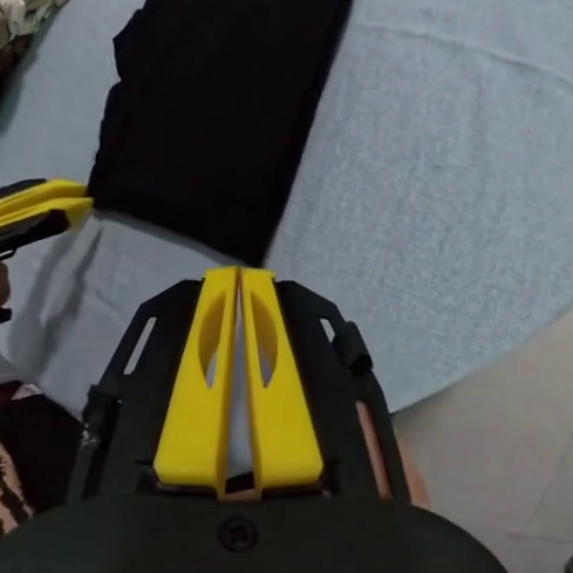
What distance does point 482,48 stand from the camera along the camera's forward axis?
0.577 feet

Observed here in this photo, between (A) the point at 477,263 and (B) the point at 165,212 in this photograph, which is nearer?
(A) the point at 477,263

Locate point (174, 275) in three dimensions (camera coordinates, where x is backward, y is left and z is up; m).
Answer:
(-0.258, 0.092, 0.009)

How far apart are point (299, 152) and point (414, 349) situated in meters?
0.15

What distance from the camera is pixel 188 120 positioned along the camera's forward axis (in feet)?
0.80

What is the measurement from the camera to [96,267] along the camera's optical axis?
0.966 feet

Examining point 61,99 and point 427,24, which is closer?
point 427,24

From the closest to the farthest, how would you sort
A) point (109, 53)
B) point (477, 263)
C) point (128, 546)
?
point (128, 546), point (477, 263), point (109, 53)

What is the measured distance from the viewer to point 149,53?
0.857 feet

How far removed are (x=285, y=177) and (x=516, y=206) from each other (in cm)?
15.3

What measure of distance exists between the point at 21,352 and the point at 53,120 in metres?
0.33

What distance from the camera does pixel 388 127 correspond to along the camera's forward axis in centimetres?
20.2

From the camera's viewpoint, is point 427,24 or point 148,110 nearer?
point 427,24

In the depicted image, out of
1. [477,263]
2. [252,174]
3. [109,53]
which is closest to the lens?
[477,263]

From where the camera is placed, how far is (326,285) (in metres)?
0.21

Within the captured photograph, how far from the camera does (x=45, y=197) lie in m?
0.22

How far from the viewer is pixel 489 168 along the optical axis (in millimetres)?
179

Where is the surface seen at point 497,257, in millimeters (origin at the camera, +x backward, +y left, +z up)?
(-178, -127, 18)

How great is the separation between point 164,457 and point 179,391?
0.02 meters

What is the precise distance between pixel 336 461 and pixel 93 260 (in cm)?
31.9

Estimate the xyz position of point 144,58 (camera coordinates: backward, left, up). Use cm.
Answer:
(-26.2, 13.4, 23.1)

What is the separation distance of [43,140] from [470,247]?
1.676 ft

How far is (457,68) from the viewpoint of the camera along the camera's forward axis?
18.4cm
